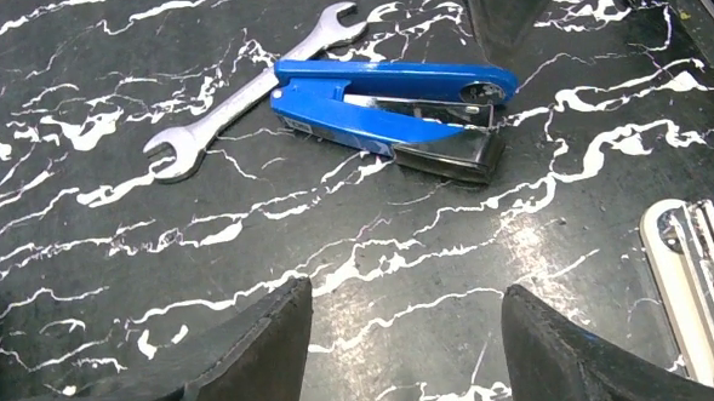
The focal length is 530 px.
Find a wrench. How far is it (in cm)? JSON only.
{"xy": [188, 138], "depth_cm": 34.5}
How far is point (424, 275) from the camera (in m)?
0.308
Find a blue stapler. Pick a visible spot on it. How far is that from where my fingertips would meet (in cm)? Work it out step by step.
Where the fingertips would meet: at (403, 294), depth ≈ 14.9 cm
Blue stapler: at (401, 110), depth ≈ 34.0 cm
Ahead = object depth - fingertip depth = 34.0 - 14.9 = 19.1 cm
Right of the fingertips ≈ -0.4 cm
Down from the fingertips ≈ -9.6 cm
Total distance = √(ahead² + right² + down²) = √(19.1² + (-0.4)² + (-9.6)²) = 21.4 cm
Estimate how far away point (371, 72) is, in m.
0.321
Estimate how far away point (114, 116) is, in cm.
36.2
